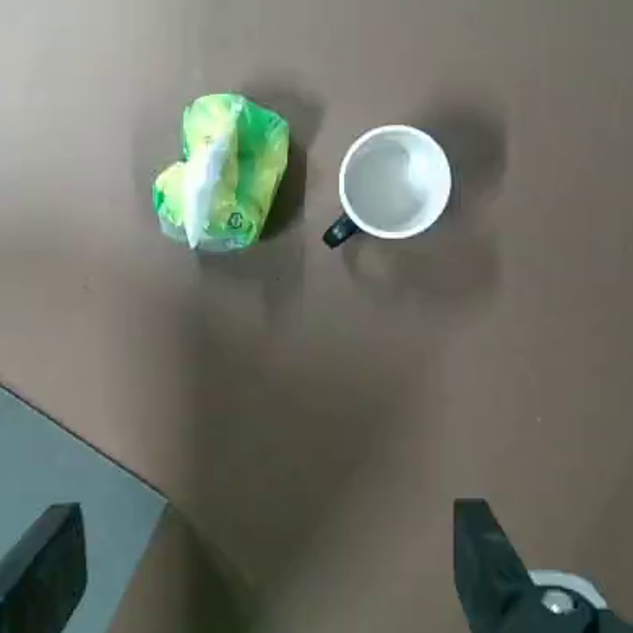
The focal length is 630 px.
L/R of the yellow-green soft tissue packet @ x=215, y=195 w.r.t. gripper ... Left.
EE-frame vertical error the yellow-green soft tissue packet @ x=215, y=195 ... Up by 3 inches.
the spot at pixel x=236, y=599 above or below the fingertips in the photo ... Below.
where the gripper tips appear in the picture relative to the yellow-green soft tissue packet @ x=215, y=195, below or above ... Below.
